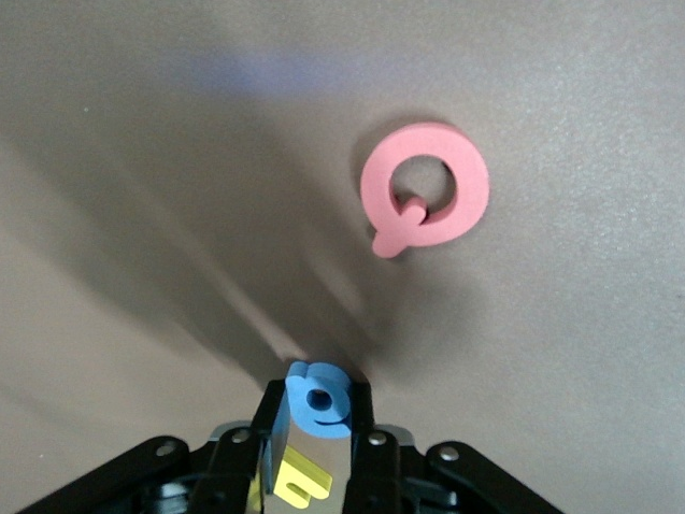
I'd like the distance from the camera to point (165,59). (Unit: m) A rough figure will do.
0.11 m.
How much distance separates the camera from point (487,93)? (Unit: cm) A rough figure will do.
10 cm.
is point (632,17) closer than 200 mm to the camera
Yes.
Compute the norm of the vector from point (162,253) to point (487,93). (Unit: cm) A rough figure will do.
11 cm.
